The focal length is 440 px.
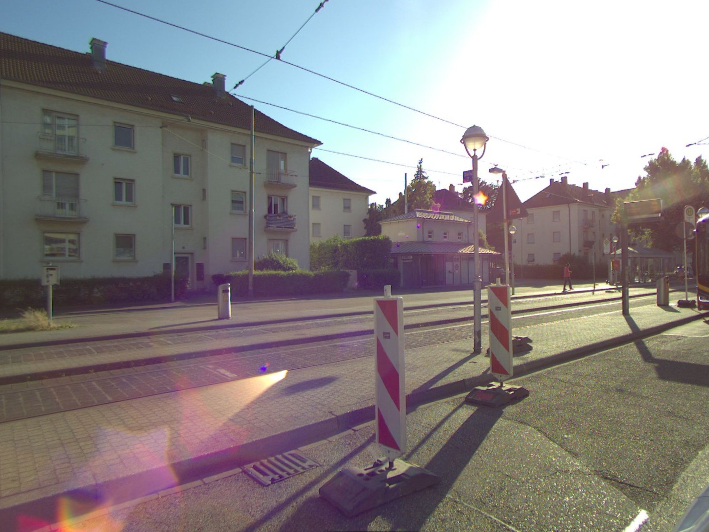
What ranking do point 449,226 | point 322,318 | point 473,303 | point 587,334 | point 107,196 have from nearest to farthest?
1. point 587,334
2. point 322,318
3. point 473,303
4. point 107,196
5. point 449,226

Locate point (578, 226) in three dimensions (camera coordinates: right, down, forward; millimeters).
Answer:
(30725, -5238, 59018)

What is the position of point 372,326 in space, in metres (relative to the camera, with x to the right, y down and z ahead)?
(0.45, 1.42, 10.84)

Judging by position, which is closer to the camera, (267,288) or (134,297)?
(134,297)

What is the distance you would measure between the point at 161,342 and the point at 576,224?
199 feet

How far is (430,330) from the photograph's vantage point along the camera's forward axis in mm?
10671

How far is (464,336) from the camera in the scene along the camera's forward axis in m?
9.65

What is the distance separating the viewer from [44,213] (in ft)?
72.1

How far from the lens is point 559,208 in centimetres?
6125

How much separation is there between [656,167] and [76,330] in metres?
58.5

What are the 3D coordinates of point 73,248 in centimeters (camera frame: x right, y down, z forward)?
(-1663, -100, 2678)

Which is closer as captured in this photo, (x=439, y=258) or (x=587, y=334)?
(x=587, y=334)

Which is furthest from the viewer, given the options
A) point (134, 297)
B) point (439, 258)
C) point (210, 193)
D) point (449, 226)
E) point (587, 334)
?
point (449, 226)

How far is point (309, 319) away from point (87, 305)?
455 inches

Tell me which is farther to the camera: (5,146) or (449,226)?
(449,226)

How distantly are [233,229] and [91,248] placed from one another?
770 cm

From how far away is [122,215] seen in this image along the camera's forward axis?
2404cm

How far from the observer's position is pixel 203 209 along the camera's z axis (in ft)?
89.1

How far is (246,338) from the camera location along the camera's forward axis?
371 inches

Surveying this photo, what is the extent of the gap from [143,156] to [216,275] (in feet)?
24.4

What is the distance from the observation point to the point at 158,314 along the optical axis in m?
15.7

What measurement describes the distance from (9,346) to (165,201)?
17632 millimetres

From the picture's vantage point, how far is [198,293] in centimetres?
2487
